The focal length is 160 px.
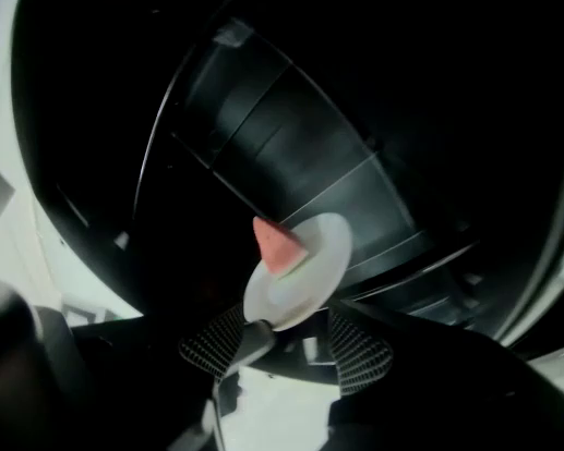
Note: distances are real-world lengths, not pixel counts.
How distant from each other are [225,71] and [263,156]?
18.0 cm

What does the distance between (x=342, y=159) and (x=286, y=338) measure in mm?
364

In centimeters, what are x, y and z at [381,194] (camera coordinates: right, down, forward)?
(20.4, -6.3, 30.3)

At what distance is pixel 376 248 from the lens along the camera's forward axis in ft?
1.255

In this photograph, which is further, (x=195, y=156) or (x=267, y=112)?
(x=195, y=156)

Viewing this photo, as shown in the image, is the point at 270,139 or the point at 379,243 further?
the point at 379,243

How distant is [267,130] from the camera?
284 millimetres

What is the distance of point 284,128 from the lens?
10.88 inches

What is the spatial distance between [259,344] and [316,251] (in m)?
0.101

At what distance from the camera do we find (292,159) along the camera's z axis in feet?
1.019

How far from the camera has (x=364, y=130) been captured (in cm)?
24.5

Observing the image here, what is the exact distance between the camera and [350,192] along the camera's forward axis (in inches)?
12.57

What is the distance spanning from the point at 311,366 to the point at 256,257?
25.1cm

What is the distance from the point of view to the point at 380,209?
1.059ft

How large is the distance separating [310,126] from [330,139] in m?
0.043

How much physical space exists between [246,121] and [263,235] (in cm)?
23.7

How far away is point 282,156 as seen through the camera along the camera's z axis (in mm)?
311

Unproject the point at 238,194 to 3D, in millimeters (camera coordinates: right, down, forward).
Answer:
(-104, -73, 380)

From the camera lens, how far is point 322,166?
0.306m

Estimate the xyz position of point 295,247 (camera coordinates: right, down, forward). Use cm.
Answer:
(1.4, 2.3, 17.0)
